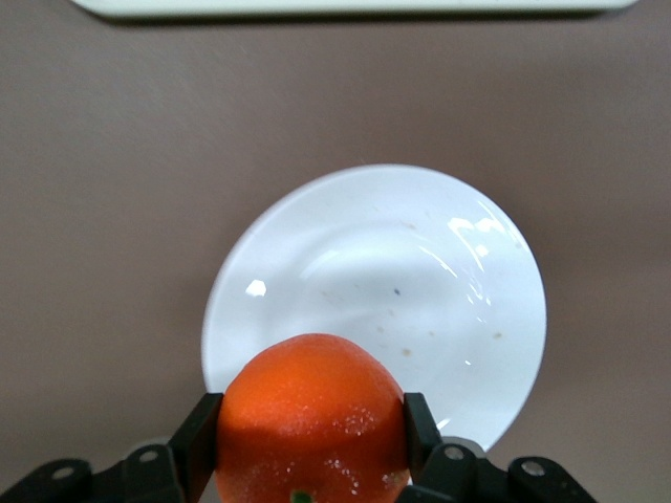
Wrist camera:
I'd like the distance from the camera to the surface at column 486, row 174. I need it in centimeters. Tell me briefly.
It's roughly 28.8 centimetres from the lens.
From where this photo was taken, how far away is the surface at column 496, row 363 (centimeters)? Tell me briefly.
The surface at column 496, row 363 sits about 28.0 centimetres away.
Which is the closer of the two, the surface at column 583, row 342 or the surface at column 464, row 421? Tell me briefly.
Closer: the surface at column 464, row 421
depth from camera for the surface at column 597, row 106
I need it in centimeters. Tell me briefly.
The camera is 29.5 centimetres from the surface at column 597, row 106.
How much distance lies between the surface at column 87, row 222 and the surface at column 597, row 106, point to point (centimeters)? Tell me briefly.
35.8 centimetres or so.
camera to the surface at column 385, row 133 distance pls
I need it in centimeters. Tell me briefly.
That's 27.2 centimetres.
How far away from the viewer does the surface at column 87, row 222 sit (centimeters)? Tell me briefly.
That's 24.6 centimetres.
